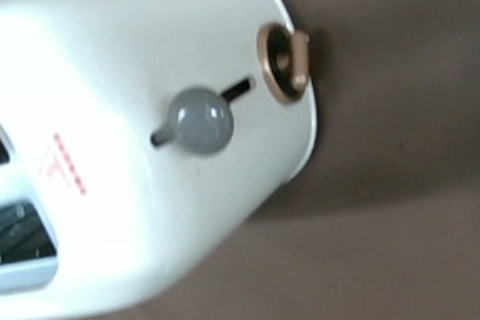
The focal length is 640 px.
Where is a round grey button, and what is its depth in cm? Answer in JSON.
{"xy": [197, 120], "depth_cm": 21.4}
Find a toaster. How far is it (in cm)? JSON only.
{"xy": [102, 124], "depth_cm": 21.5}
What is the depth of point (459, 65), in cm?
31.3
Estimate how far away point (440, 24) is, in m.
0.31
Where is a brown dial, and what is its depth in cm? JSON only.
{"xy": [285, 60], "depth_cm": 30.1}
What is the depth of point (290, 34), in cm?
31.1
